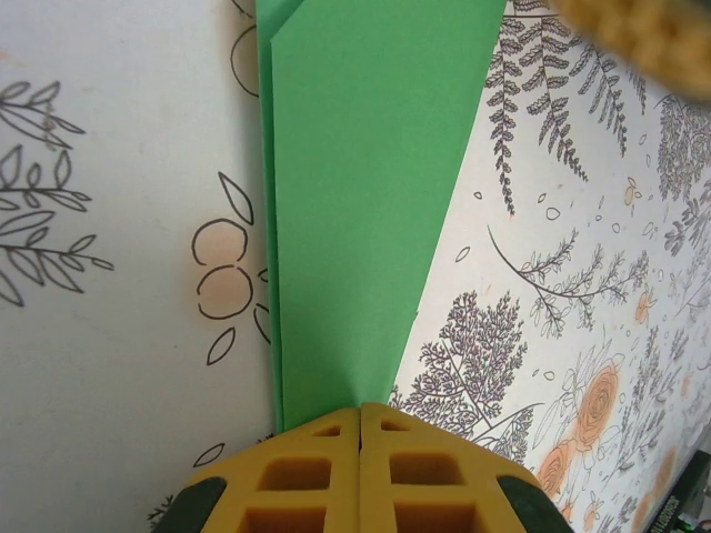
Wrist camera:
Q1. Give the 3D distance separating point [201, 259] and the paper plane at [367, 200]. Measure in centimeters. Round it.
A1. 3 cm

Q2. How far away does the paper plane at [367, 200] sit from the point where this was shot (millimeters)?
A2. 80 mm

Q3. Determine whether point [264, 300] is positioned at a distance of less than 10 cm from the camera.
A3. yes

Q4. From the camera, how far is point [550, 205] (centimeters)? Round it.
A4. 13 cm

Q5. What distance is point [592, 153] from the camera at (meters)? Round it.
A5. 0.14 m

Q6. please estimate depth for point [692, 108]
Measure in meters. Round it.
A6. 0.19 m

